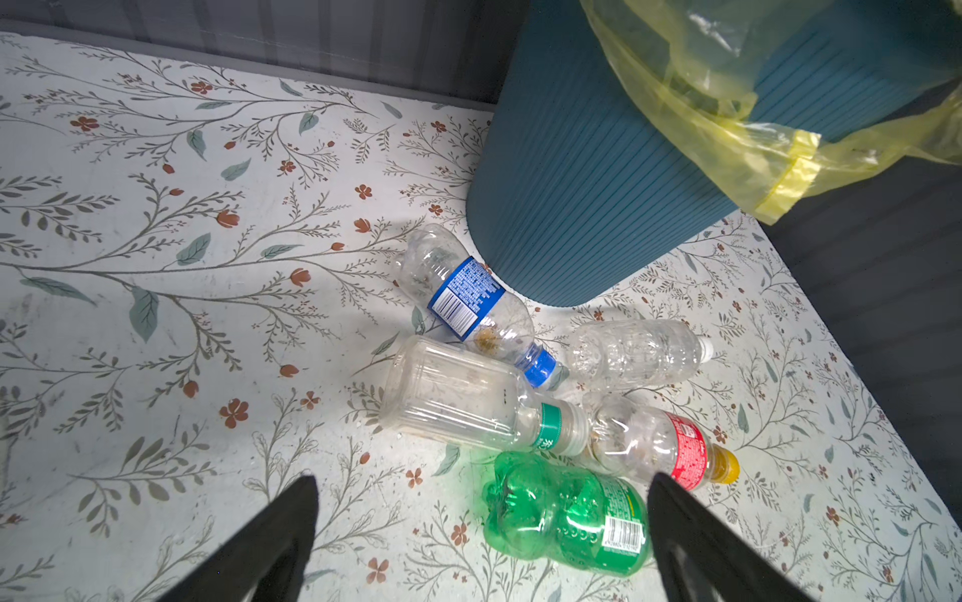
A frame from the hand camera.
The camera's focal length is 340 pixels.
Lining my fingers up with the white cap near [707, 349] takes a sideways move of 0.245 meters to the right.
The along-axis distance from the fingertips to the white cap near [707, 349] works out to 0.237 meters.
